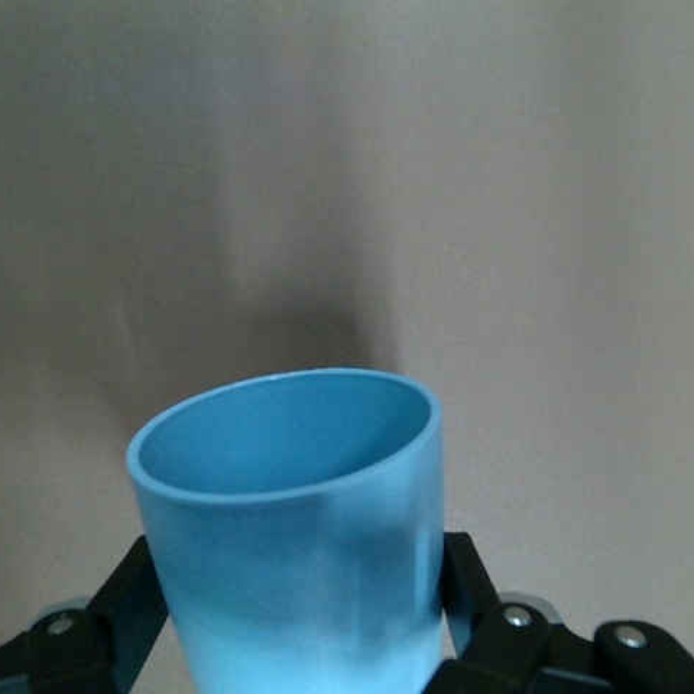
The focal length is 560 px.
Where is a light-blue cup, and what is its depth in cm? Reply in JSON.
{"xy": [334, 564], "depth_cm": 11.2}
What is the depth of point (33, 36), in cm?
17.5
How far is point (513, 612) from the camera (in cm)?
11.1
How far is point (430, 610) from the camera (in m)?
0.13
